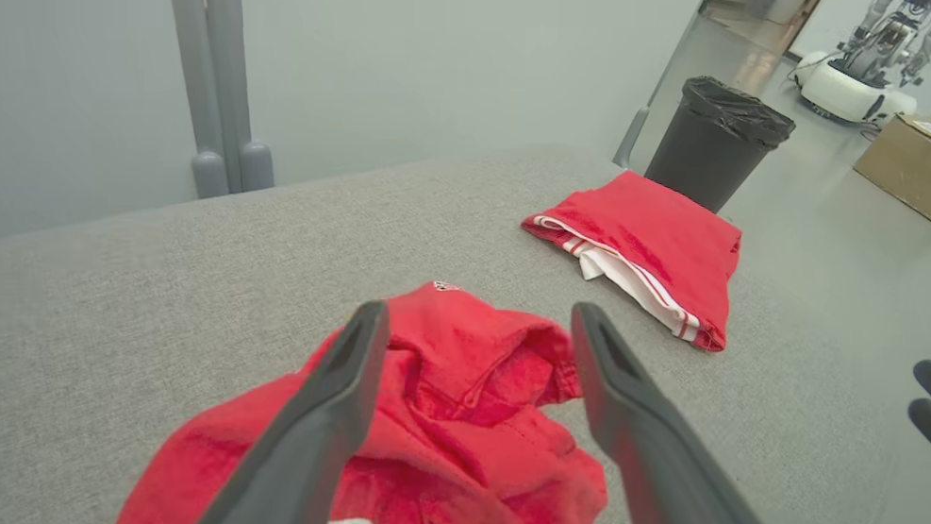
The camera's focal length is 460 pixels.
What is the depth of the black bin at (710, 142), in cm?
113.6
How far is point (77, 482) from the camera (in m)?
0.198
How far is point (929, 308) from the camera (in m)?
1.359
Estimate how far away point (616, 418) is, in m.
0.079
